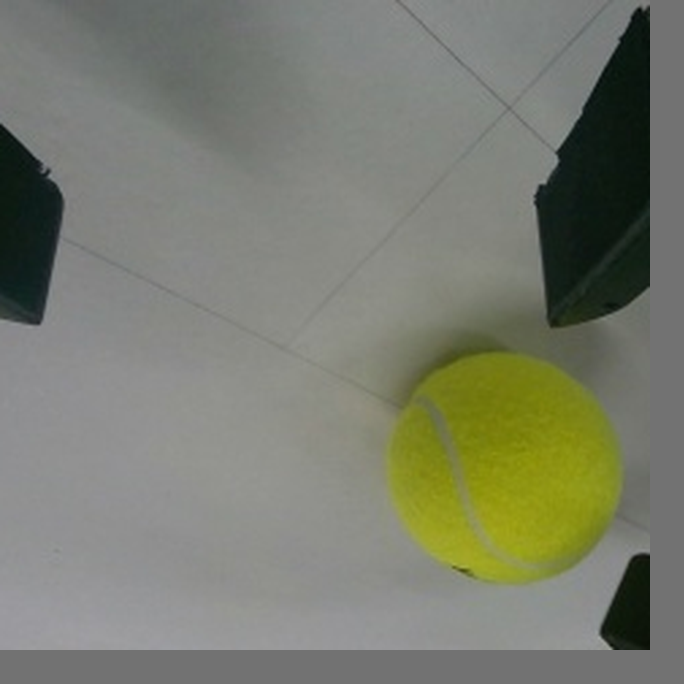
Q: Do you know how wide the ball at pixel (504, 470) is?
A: 0.061 metres
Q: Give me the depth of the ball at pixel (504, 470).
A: 0.145 metres
